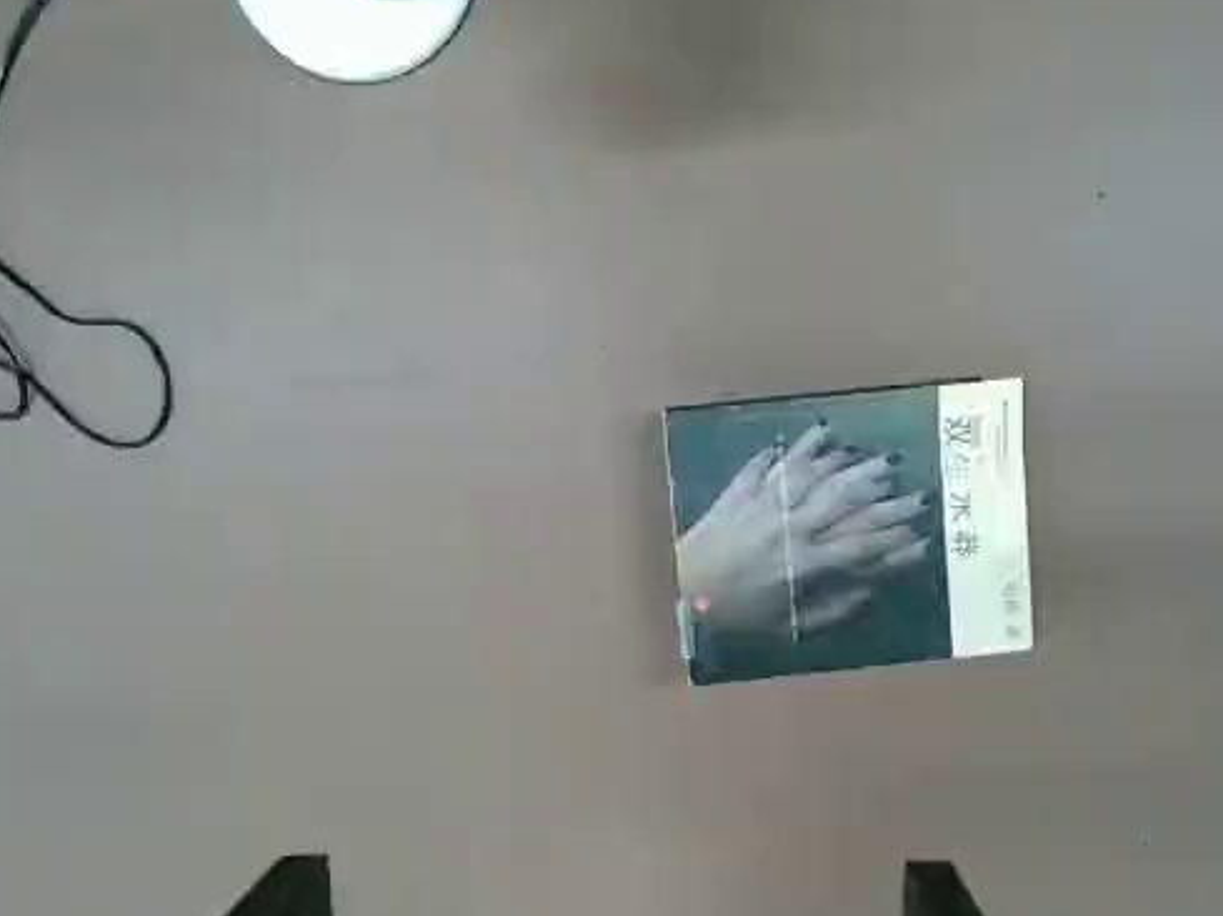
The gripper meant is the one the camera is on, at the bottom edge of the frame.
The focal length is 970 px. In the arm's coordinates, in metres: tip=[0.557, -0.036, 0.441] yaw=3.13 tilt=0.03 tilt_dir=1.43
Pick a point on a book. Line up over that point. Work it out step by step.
Book: at (844, 536)
Spot straight below the gripper: (675, 532)
Gap right in the picture ≈ 0.099 m
Gap up in the picture ≈ -0.005 m
Picture right, in the arm's axes = (cos(yaw), sin(yaw)) = (cos(3.13), sin(3.13)) = (-1.000, 0.012)
Picture up, in the arm's axes = (-sin(yaw), cos(yaw)) = (-0.012, -1.000)
Move = gap right * picture right + gap up * picture up = 0.099 * (-1.000, 0.012) + (-0.005) * (-0.012, -1.000) = (-0.099, 0.006) m
New position = tip + move = (0.557, -0.036) + (-0.099, 0.006) = (0.458, -0.030) m
Length of the move = sqrt((-0.099)^2 + 0.006^2) = 0.099 m
Lined up before the move (within 0.02 m)? 0.099 >= 0.02, so no
